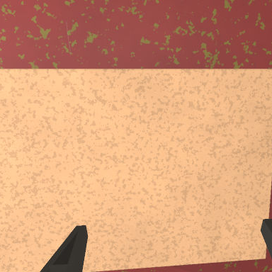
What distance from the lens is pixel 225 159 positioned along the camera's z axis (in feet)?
0.68

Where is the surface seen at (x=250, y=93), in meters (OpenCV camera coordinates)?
(0.085, -0.032, 0.201)

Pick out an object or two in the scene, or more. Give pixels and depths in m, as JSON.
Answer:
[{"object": "box", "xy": [127, 164], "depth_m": 0.204}]

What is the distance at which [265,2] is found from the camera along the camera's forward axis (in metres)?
0.27

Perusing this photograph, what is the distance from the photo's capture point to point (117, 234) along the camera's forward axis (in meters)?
0.21

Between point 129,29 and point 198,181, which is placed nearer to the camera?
point 198,181

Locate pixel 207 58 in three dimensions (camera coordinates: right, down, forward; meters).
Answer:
(0.071, -0.077, 0.272)

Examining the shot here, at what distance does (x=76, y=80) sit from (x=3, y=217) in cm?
11.3

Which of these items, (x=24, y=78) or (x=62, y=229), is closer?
(x=24, y=78)

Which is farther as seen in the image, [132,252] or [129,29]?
[129,29]

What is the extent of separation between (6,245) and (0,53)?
167 mm

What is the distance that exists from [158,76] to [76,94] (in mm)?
59

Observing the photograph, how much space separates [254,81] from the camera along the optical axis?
0.20 meters

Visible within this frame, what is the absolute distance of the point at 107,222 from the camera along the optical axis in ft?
0.69

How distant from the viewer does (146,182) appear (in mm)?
207

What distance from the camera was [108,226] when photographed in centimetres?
21.1

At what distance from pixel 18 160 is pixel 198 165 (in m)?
0.13

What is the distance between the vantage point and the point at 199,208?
214 mm
